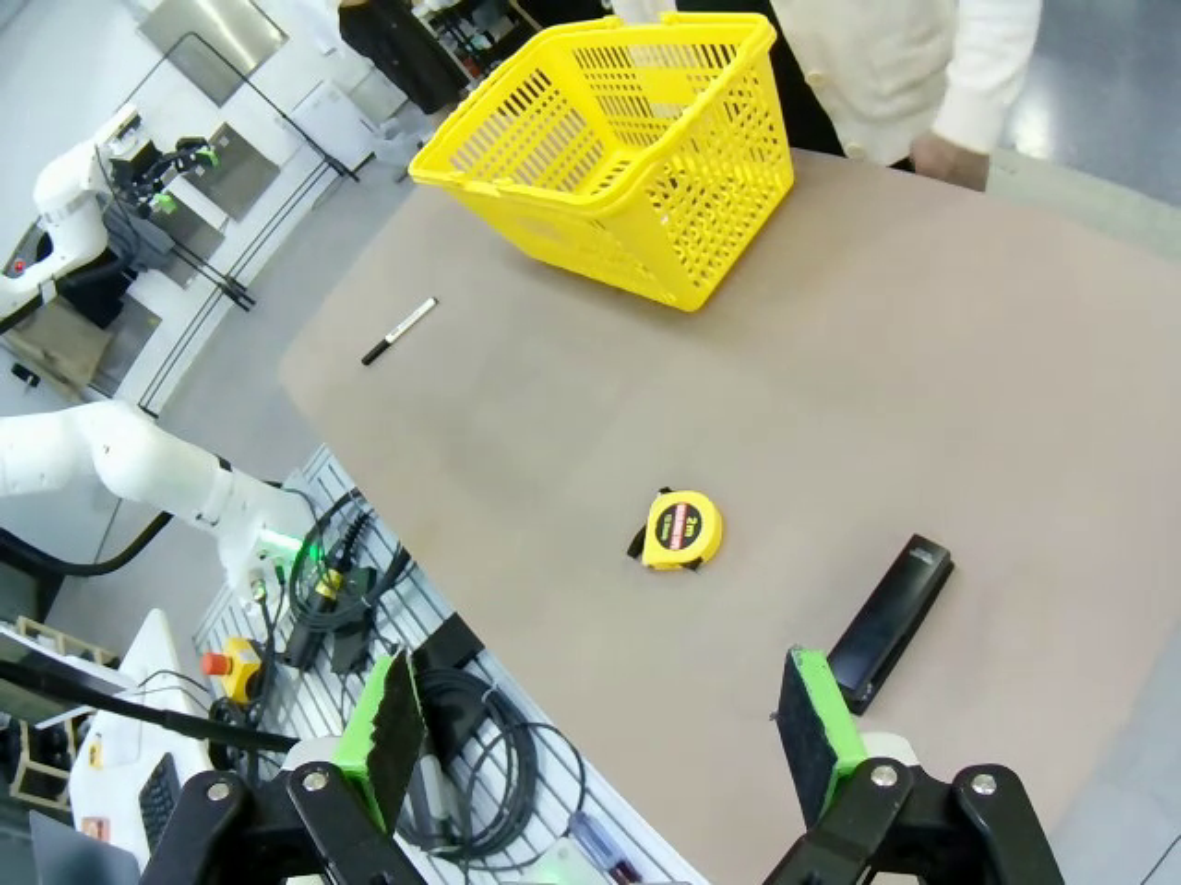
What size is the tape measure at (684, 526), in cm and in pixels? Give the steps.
Real size ≈ 6.3 cm
Opposite edges: (663, 568), (701, 494)
Size in pixels = √((701 - 663)² + (568 - 494)²) = 83 px
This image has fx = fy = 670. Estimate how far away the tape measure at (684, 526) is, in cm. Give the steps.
Distance from the camera = focal length · real size / size in pixels = 670 · 6.3 / 83 = 50.9 cm
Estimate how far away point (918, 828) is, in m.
0.085
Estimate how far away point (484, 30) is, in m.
2.687
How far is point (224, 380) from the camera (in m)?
3.585
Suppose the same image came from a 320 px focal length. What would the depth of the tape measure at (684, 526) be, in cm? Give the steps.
Distance from the camera = focal length · real size / size in pixels = 320 · 6.3 / 83 = 24.3 cm
